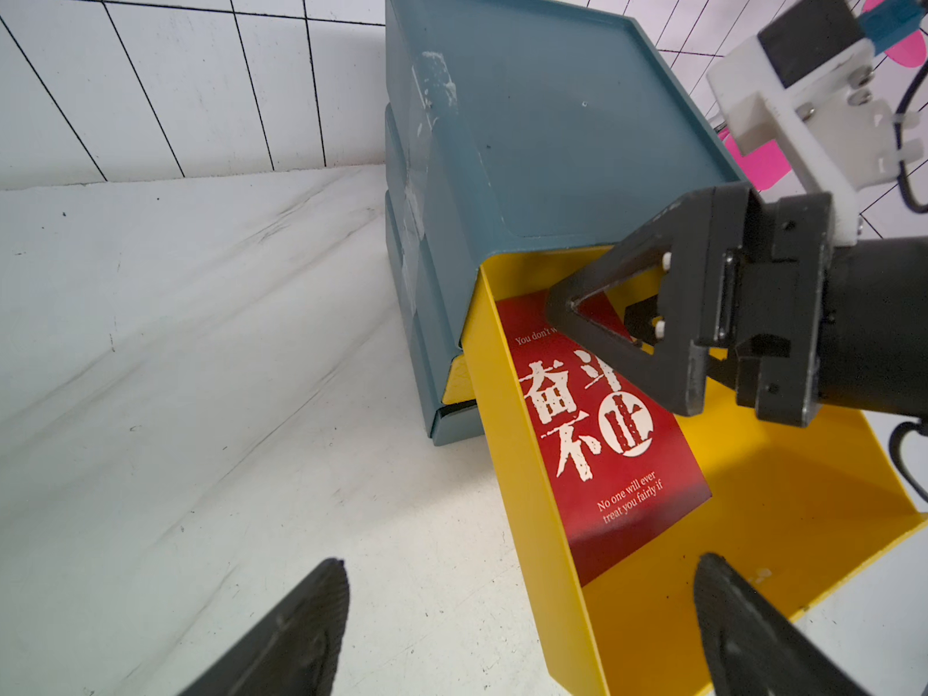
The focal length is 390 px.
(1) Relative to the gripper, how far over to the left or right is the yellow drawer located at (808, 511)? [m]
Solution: 0.168 m right or so.
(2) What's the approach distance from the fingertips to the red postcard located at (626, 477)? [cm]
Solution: 9.3 cm forward.
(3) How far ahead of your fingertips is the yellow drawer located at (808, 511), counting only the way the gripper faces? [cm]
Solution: 9.5 cm ahead.
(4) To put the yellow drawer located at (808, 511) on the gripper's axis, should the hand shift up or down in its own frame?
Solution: It's down in the gripper's frame.
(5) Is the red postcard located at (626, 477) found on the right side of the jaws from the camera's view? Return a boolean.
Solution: True
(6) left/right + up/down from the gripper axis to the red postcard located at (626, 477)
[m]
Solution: Move the gripper 0.062 m right and 0.061 m down.
